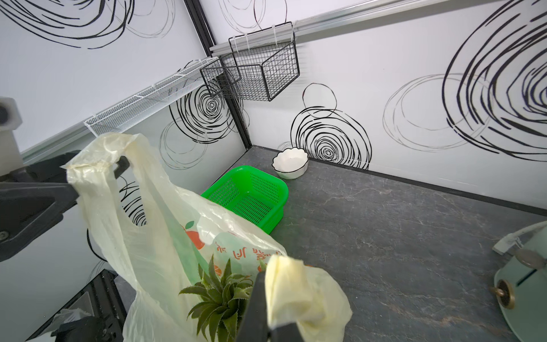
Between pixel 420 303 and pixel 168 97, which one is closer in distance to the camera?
pixel 420 303

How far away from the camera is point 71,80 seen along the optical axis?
1.652 ft

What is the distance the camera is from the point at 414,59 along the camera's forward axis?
0.426m

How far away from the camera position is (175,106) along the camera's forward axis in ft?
2.360

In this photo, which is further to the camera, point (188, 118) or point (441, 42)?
point (188, 118)

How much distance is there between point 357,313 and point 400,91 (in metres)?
0.487

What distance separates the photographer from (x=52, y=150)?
0.490m

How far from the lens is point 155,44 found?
2.057 feet

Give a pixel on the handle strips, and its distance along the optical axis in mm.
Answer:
[95,160], 203 mm

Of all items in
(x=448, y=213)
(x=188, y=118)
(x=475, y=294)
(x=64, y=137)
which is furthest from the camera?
(x=188, y=118)

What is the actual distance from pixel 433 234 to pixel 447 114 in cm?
26.3

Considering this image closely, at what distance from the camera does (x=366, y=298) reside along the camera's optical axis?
392mm

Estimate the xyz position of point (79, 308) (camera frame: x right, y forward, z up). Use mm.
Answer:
(-564, 570, -385)

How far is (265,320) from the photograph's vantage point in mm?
65

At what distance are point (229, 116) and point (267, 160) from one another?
27.6 cm

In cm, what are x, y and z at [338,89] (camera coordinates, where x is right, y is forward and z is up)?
(21.3, 57.6, 22.7)

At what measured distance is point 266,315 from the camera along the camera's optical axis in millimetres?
67

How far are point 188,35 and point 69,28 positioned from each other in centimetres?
32.5
